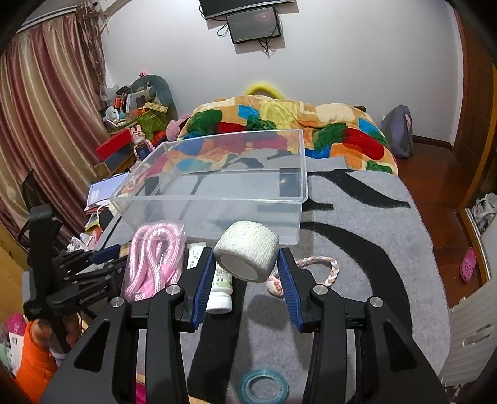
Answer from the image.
The real-world width of the white bandage roll is close to 4 cm.
